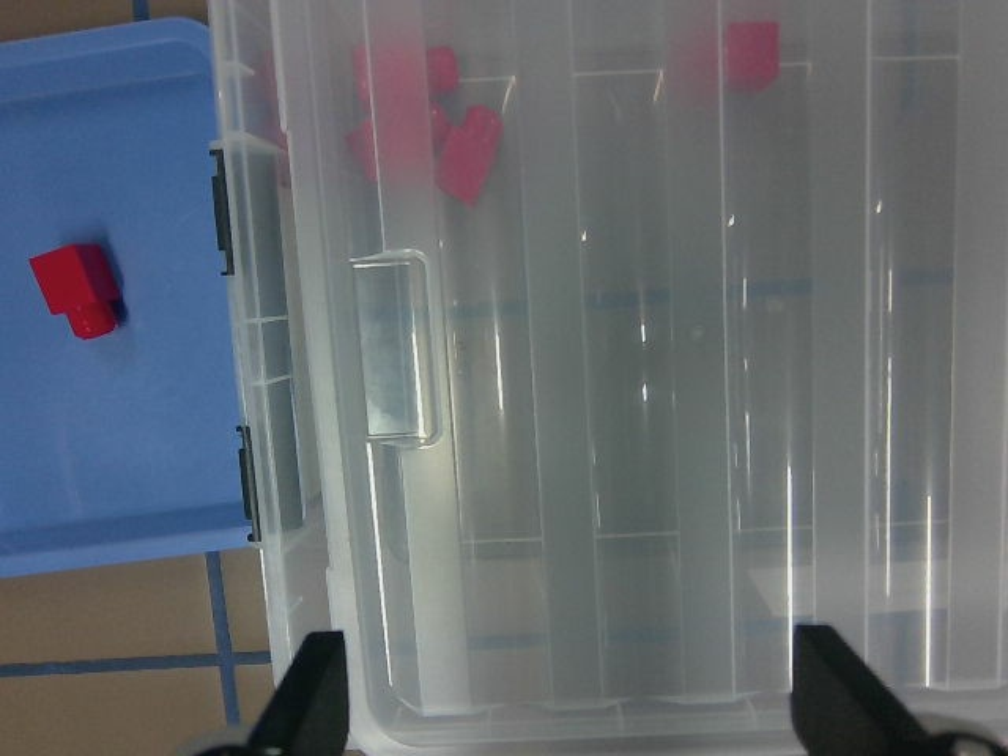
Whats the length of the red block near x=74, y=276
=> It's 58 millimetres long.
How far into the scene is the red block near x=74, y=276, counting from the camera?
=> I'd say 454 millimetres.
